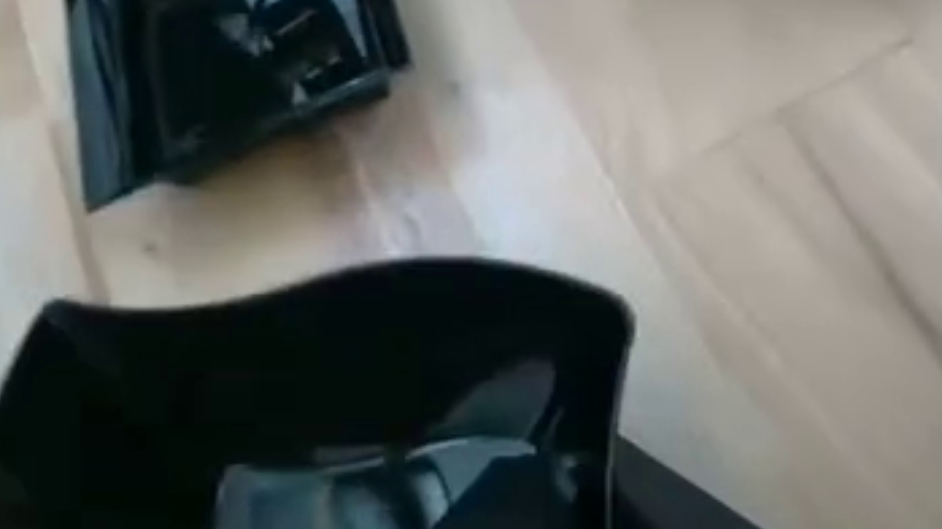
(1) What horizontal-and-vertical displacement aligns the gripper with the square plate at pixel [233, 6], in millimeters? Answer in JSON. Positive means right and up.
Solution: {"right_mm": -57, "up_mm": 54}
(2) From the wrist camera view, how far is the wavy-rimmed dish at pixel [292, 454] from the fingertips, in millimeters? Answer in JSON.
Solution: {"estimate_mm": 39}
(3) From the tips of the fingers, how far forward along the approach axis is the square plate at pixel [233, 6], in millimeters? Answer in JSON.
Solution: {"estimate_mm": 79}
